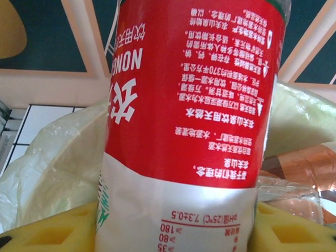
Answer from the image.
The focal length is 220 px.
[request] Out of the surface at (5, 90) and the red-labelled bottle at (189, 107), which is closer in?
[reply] The red-labelled bottle at (189, 107)
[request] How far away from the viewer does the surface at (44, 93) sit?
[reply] 47.3 centimetres
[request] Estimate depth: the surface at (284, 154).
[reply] 17.7 centimetres
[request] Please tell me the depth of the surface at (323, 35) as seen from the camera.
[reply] 34.0 centimetres
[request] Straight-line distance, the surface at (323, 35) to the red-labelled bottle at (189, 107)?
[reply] 38.8 centimetres
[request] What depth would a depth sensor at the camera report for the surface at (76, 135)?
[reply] 14.9 centimetres
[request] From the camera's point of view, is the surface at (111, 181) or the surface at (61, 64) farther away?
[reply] The surface at (61, 64)
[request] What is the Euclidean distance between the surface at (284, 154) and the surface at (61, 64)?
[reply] 38.5 centimetres
